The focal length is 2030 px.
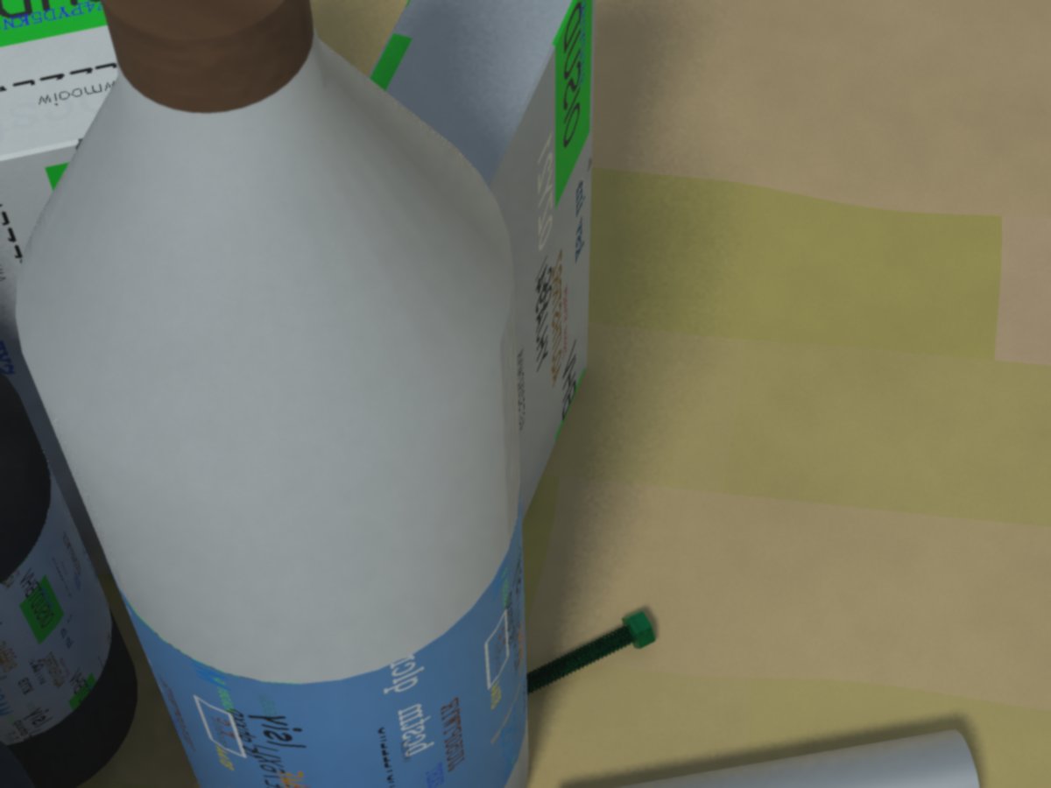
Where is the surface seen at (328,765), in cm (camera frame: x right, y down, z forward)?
(-4.3, 8.0, 43.9)

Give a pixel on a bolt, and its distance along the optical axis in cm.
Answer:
(595, 650), 56.6 cm

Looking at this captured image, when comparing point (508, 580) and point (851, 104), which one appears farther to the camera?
point (851, 104)

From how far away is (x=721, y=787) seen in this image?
1.722ft

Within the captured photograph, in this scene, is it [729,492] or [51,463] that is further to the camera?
[729,492]

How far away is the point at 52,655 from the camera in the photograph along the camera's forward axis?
1.630 ft

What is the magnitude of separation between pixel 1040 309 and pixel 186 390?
375mm

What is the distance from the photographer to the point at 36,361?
1.137 ft

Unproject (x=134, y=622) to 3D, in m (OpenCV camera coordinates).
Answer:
(-0.082, 0.048, 0.423)

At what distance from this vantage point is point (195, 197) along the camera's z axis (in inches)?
12.17

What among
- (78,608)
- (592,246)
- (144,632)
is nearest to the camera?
(144,632)

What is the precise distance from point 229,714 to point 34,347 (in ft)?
0.360

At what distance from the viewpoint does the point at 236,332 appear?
321 millimetres

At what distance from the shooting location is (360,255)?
323 mm

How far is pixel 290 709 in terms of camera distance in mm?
413

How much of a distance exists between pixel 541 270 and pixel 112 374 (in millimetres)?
200

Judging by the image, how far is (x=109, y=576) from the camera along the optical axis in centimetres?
58.8

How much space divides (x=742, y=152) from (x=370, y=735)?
0.989ft
